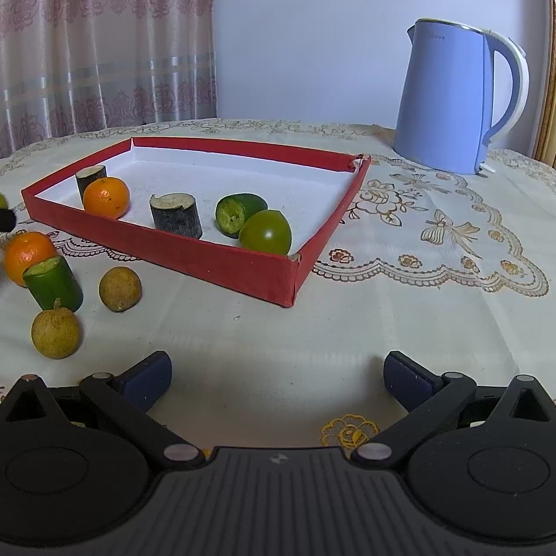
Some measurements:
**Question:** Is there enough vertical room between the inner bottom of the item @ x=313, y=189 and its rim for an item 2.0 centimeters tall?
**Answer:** yes

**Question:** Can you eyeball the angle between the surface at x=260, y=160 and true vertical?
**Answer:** 17°

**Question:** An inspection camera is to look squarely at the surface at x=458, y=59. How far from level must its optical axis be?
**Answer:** 0°

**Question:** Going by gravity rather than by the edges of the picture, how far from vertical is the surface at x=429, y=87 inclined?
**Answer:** 6°

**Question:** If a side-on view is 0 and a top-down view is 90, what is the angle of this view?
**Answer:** 38°

